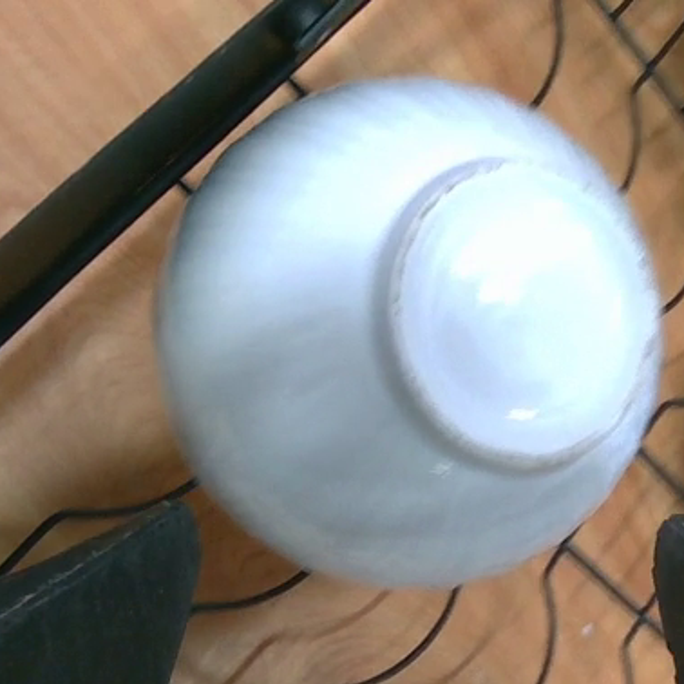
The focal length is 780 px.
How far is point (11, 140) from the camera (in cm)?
18.2
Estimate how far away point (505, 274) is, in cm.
13.2
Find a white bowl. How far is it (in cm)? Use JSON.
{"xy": [411, 294], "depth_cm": 12.7}
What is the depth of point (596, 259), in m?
0.139
